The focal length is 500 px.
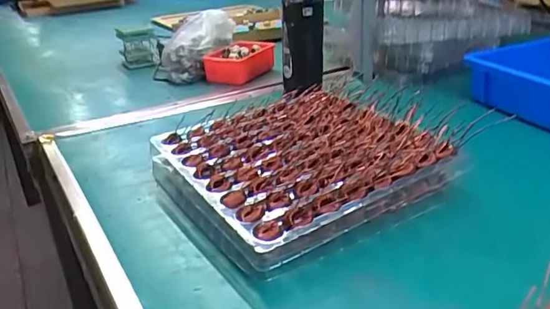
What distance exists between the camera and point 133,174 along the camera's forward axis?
686 millimetres

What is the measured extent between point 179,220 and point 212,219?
57 millimetres

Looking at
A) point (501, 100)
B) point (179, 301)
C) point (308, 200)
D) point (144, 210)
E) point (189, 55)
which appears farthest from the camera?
point (189, 55)

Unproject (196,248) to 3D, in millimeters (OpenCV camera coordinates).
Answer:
(-81, 96, 510)

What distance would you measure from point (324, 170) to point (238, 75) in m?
0.565

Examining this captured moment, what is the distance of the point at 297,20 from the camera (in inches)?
35.33

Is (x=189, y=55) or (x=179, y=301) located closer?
(x=179, y=301)

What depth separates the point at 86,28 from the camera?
141.4cm

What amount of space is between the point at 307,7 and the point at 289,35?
0.208 feet

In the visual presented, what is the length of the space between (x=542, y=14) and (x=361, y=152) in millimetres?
1102

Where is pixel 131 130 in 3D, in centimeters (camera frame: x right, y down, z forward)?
(-23.1, -3.9, 80.4)

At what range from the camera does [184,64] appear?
105.9 cm

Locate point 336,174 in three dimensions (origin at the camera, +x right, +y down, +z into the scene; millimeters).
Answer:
(65, 22, 528)

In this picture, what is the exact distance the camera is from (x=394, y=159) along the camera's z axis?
1.812ft

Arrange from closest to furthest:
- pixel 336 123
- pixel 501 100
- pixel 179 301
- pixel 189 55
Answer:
pixel 179 301, pixel 336 123, pixel 501 100, pixel 189 55

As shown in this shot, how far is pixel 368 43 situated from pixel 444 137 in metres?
0.527

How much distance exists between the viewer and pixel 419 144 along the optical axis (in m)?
0.570

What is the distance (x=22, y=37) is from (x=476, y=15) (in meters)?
1.338

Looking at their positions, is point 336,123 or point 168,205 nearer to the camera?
point 168,205

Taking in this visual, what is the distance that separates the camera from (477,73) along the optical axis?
0.863 metres

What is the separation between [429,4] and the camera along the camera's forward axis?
1.046m

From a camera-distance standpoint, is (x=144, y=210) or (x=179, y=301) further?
(x=144, y=210)

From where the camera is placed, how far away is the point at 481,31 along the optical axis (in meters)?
1.003
